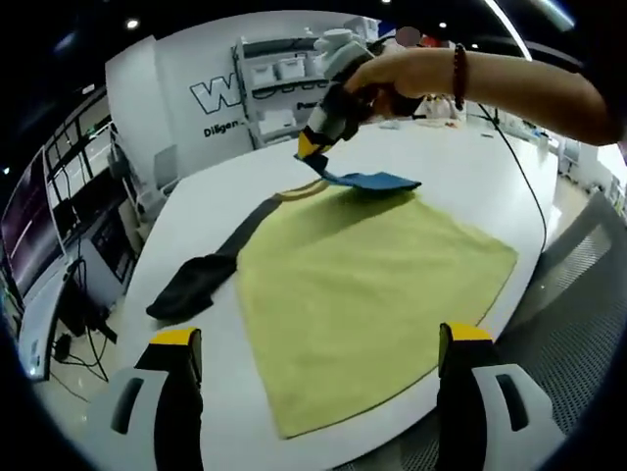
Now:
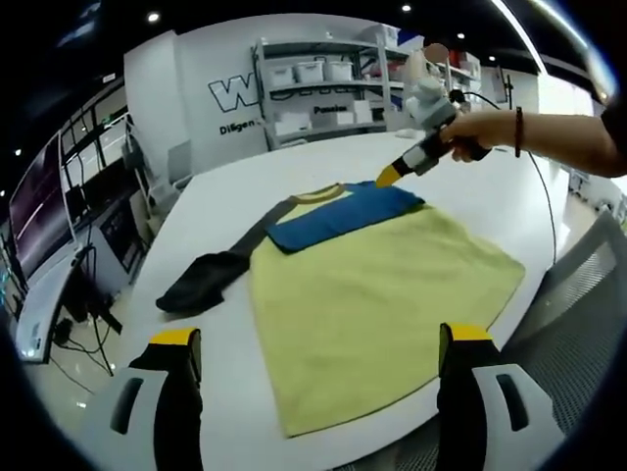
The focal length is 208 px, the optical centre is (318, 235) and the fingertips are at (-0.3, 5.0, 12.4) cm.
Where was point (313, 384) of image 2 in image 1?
[308, 383]
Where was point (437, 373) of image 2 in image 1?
[434, 365]
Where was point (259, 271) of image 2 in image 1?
[246, 272]
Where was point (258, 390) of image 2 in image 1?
[251, 390]
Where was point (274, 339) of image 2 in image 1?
[265, 339]
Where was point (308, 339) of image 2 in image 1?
[299, 337]
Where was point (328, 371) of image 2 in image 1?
[322, 369]
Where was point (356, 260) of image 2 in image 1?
[345, 255]
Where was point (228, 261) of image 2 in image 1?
[215, 264]
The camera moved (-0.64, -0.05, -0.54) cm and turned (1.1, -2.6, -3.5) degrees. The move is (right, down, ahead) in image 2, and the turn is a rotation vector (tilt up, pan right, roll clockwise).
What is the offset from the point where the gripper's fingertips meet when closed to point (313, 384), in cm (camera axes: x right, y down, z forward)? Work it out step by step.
Same point in image 1: (308, 383)
Lens distortion: too large to triangulate
Estimated depth ≈ 15.6 cm
Right of the camera ≈ -0.4 cm
Down from the camera ≈ 13.6 cm
From the fingertips = (right, down, depth) - fingertips = (-0.4, 13.6, 15.6) - (-0.3, 5.0, 12.4) = (-0.1, 8.6, 3.2) cm
Between the fingers? no
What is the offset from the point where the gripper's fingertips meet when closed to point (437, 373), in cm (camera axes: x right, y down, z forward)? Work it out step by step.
Same point in image 1: (434, 365)
Lens distortion: too large to triangulate
Estimated depth ≈ 13.9 cm
Right of the camera ≈ 11.2 cm
Down from the camera ≈ 12.9 cm
From the fingertips = (right, down, depth) - fingertips = (11.2, 12.9, 13.9) - (-0.3, 5.0, 12.4) = (11.5, 7.9, 1.5) cm
Between the fingers? no
